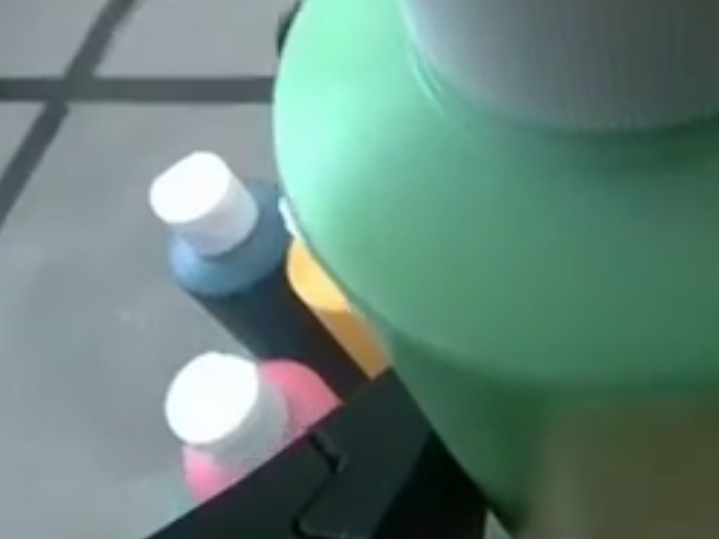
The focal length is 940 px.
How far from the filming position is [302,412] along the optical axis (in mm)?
292

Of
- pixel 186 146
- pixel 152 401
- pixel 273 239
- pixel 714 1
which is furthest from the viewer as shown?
pixel 186 146

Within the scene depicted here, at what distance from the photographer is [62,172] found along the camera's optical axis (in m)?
2.01

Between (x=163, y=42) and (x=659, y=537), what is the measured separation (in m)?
2.17

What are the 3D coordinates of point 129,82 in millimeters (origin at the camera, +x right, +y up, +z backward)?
(-468, 395, -2090)

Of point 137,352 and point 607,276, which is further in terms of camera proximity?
point 137,352

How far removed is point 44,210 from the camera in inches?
77.06

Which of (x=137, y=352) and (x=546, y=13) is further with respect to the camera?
(x=137, y=352)

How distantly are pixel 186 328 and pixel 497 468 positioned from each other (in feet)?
5.30

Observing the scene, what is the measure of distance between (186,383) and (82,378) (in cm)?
146.1

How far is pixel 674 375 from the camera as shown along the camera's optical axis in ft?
0.15

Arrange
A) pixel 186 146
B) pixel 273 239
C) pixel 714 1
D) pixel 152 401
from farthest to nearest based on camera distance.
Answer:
pixel 186 146
pixel 152 401
pixel 273 239
pixel 714 1

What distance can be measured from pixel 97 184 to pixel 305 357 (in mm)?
1671

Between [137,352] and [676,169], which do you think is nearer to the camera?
[676,169]

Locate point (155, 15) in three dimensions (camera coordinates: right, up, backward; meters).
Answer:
(-0.441, 0.567, -2.196)

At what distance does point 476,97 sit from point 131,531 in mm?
1517

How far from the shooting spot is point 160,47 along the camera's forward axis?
2.12 m

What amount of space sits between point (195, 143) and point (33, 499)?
697 millimetres

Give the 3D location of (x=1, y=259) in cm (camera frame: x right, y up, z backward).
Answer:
(-64.9, 2.4, -192.8)

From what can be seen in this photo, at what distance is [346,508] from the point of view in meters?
0.07

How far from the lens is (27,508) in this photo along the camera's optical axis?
1581mm

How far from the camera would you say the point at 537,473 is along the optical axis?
64 millimetres

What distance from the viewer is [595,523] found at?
0.07 meters
